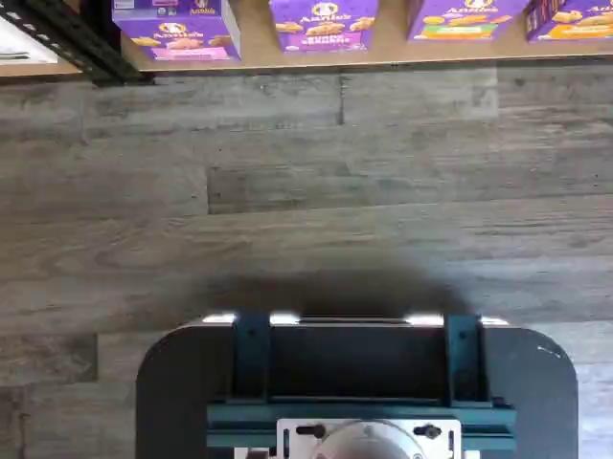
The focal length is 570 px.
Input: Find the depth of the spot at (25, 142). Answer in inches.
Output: Maybe 39.6in.
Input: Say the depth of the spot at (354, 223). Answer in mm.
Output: 988mm or so.
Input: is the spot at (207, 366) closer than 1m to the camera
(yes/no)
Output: yes
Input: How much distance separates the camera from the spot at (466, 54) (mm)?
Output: I'd say 923mm.
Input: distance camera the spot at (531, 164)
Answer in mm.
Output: The camera is 983mm from the spot at (531, 164).
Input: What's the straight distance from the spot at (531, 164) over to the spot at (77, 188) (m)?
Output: Close to 0.778m.
